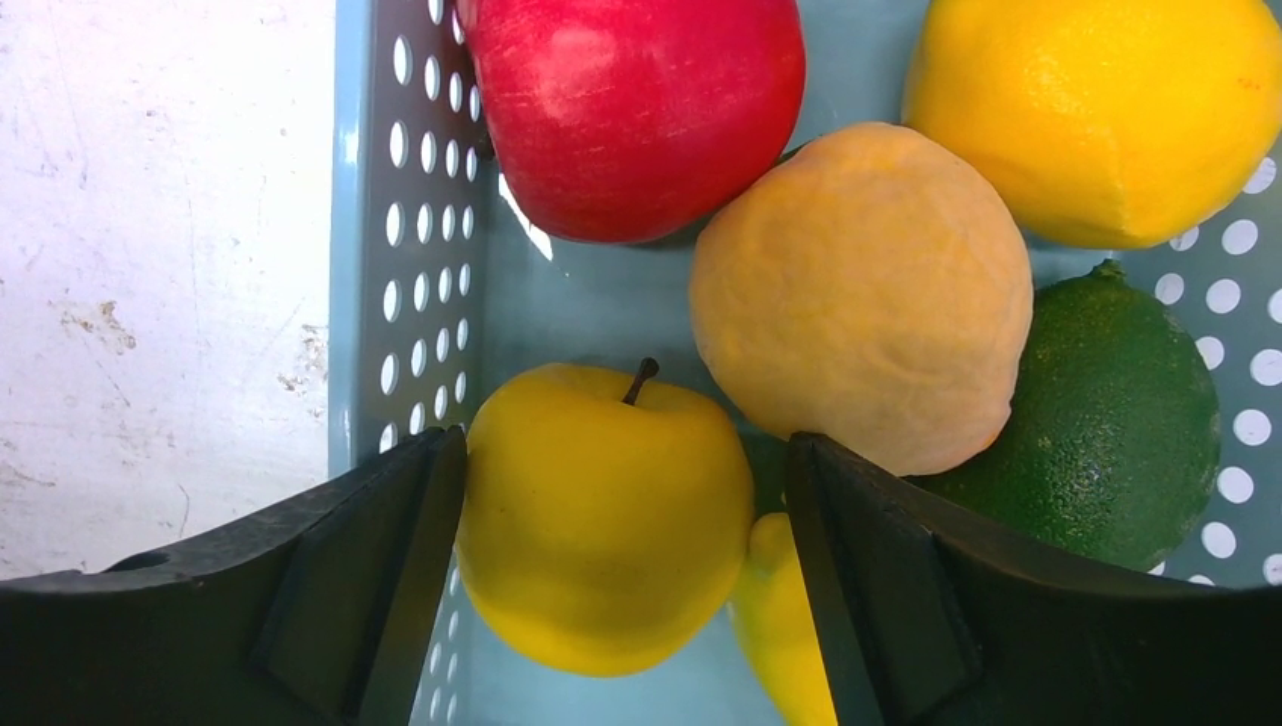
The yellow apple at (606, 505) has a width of 67 mm.
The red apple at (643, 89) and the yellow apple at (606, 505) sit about 81 mm from each other.
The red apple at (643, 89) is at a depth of 119 mm.
